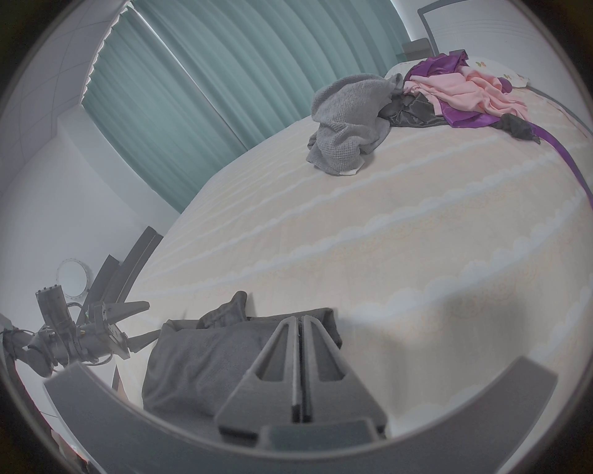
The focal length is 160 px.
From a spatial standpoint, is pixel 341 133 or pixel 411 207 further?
pixel 341 133

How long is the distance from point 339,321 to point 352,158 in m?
0.193

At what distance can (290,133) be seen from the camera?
0.689 meters

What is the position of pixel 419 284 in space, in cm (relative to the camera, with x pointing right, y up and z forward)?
(8.7, -3.4, 9.4)

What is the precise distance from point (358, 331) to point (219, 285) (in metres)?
0.191

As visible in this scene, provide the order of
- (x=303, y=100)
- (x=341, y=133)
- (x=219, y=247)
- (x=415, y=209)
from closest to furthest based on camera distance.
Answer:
1. (x=415, y=209)
2. (x=341, y=133)
3. (x=219, y=247)
4. (x=303, y=100)

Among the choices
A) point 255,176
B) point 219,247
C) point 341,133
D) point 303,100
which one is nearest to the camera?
point 341,133

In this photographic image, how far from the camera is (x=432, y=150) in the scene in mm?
161

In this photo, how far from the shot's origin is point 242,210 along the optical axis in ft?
1.100

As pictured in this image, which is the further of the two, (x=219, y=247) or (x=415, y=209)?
(x=219, y=247)

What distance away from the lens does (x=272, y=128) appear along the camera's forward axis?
1260 mm

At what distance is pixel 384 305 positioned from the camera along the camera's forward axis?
0.325 ft

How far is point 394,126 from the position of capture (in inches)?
9.91

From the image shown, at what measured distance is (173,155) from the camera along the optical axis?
1.494m

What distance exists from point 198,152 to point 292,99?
114.9 cm

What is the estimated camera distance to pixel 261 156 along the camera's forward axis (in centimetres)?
64.2

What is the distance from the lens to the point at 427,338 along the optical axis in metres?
0.072

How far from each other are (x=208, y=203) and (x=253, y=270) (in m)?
0.530

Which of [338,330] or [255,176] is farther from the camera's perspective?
[255,176]

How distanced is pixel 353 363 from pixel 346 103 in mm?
311

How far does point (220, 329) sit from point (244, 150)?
168.4cm

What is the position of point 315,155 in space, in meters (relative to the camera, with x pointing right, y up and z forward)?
(0.032, 0.137, 0.250)

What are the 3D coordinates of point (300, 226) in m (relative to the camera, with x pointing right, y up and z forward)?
(0.006, 0.013, 0.200)
